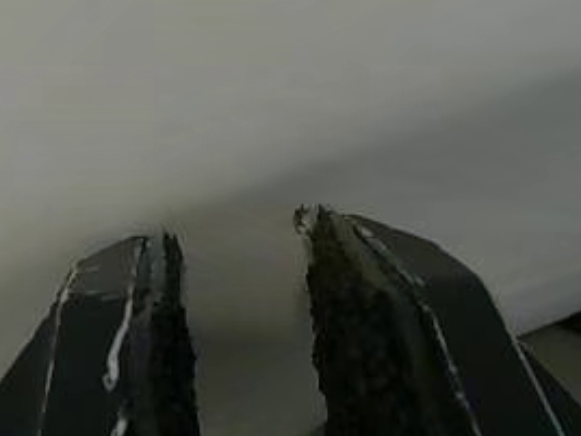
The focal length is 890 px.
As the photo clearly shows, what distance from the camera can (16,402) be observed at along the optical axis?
0.229ft

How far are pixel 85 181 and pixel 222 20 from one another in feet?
0.07

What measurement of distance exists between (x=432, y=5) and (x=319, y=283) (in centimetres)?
3.2

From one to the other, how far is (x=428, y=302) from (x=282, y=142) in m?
0.03

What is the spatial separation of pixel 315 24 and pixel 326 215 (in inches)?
0.81

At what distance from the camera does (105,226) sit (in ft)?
0.32

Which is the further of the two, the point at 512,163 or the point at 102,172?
the point at 512,163

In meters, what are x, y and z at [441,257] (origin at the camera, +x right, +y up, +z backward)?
(0.014, -0.004, -0.088)

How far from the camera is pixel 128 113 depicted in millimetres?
89

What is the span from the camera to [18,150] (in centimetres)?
8.6

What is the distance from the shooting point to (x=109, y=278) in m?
0.08

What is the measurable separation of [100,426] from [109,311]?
13 millimetres

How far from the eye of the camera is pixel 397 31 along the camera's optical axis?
0.10m

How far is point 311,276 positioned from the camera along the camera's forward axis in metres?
0.10

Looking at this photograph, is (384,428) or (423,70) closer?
(384,428)

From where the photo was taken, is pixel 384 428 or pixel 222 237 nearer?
pixel 384 428

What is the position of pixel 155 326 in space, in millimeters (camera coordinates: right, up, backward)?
(-12, -10, -79)

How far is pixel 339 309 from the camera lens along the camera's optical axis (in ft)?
0.30

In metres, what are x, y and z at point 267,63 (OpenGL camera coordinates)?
(-0.003, 0.016, -0.092)

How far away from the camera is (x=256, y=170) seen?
0.331ft

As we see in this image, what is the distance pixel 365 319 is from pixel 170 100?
29 mm
